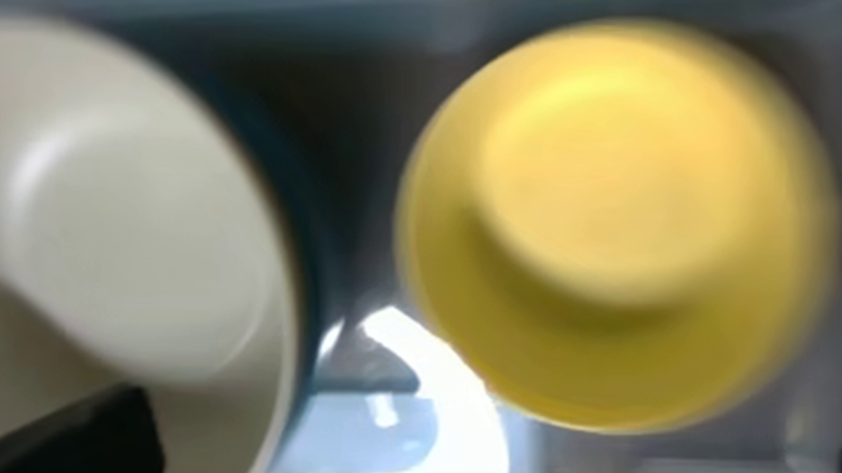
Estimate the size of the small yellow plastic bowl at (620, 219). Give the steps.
Real span ≈ 13.3 cm
Edge pixels: (480, 71), (766, 377)
Span in pixels = √((766 − 480)² + (377 − 71)²) = 419 px
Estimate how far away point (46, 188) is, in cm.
26.8
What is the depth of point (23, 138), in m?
0.251
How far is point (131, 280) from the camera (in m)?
0.281
